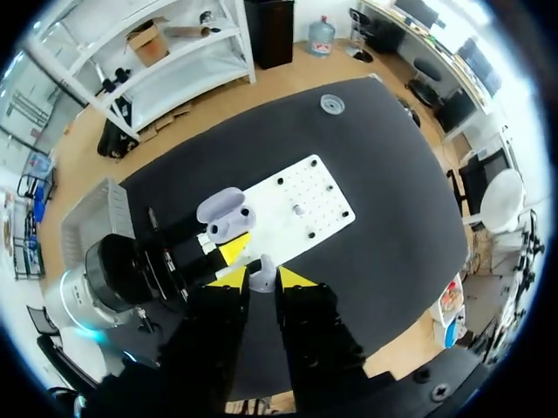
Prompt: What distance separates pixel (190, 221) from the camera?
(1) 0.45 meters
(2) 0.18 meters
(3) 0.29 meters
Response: (2) 0.18 meters

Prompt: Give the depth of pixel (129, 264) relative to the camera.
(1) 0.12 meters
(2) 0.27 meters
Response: (1) 0.12 meters

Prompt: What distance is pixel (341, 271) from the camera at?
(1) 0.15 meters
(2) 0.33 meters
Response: (2) 0.33 meters

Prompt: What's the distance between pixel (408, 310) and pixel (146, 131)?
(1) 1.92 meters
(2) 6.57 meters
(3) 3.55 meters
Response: (1) 1.92 meters

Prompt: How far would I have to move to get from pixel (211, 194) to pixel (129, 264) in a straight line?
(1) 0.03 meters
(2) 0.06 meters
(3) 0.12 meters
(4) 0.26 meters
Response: (4) 0.26 meters

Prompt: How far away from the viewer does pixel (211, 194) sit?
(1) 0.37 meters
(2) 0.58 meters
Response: (1) 0.37 meters

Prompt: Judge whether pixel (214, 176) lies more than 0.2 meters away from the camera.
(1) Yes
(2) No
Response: (1) Yes

